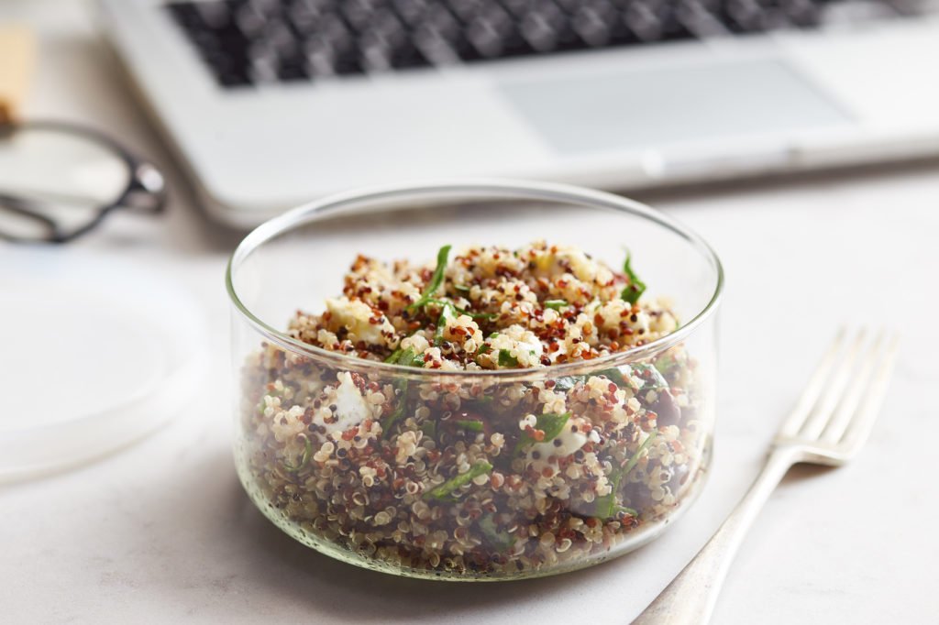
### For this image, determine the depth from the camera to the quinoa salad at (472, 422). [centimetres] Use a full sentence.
The quinoa salad at (472, 422) is at a depth of 44.1 centimetres.

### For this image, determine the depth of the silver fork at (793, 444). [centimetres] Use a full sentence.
The silver fork at (793, 444) is at a depth of 52.7 centimetres.

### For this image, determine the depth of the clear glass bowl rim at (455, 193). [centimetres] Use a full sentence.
The clear glass bowl rim at (455, 193) is at a depth of 54.0 centimetres.

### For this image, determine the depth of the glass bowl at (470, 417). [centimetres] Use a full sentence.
The glass bowl at (470, 417) is at a depth of 44.2 centimetres.

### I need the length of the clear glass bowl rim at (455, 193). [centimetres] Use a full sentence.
In the real world, the longest dimension of the clear glass bowl rim at (455, 193) is about 14.7 centimetres.

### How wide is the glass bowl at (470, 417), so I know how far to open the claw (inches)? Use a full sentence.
The glass bowl at (470, 417) has a width of 4.9 inches.

